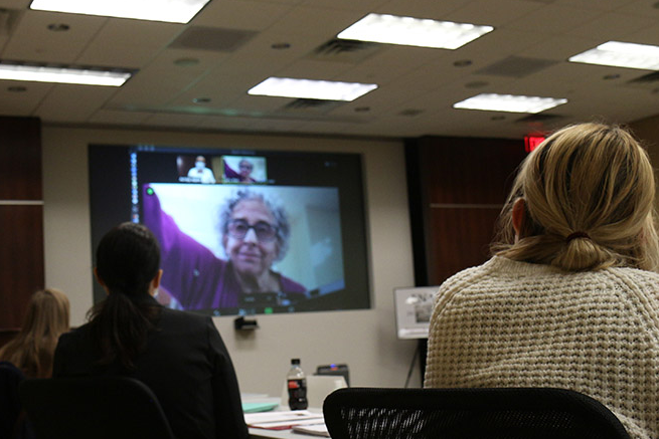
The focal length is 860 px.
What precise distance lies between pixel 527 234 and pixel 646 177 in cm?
21

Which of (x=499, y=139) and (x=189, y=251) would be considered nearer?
(x=189, y=251)

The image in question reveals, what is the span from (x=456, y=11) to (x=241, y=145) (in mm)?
4304

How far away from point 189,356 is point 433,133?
9555mm

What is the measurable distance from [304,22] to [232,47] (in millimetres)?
816

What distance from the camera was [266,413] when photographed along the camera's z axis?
3.21 m

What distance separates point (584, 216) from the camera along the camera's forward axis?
1305 millimetres

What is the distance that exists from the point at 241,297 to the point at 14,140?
314 cm

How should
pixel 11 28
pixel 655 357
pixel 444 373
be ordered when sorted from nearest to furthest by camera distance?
pixel 655 357, pixel 444 373, pixel 11 28

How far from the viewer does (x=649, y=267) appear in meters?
1.37

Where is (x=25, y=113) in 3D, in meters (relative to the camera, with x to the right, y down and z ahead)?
(-3.22, -1.13, 9.20)

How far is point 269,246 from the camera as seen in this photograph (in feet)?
34.7

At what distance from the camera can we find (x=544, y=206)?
1330 millimetres

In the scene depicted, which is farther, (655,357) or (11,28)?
(11,28)

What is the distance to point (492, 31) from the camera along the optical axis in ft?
24.6

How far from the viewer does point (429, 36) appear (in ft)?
25.2

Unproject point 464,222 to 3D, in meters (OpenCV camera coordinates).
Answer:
(1.83, 0.04, 11.65)

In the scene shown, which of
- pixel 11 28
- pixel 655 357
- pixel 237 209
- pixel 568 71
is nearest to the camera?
pixel 655 357

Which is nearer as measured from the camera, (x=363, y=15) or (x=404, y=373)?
(x=363, y=15)

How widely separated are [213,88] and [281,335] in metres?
3.33

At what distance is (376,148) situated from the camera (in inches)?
457

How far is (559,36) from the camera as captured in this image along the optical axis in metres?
7.73

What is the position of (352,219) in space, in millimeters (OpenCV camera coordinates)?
(305, 2, 11297)
